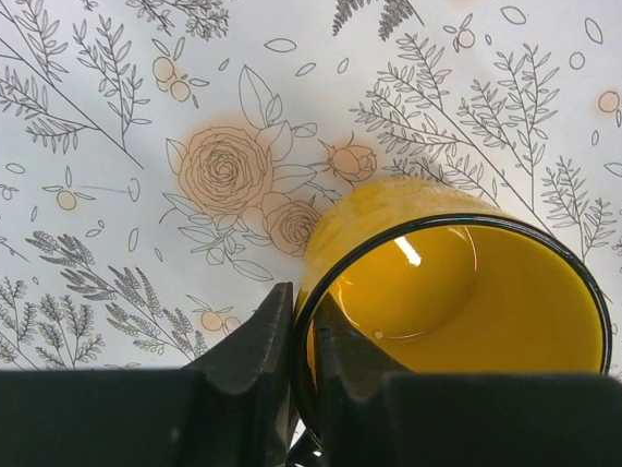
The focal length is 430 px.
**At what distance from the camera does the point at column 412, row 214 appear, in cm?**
12 cm

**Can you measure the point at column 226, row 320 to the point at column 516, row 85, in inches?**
7 in

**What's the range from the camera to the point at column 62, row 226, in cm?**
20 cm

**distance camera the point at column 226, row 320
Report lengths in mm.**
216 mm

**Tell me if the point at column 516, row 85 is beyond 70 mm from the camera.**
yep

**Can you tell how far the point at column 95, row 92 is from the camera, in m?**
0.18 m

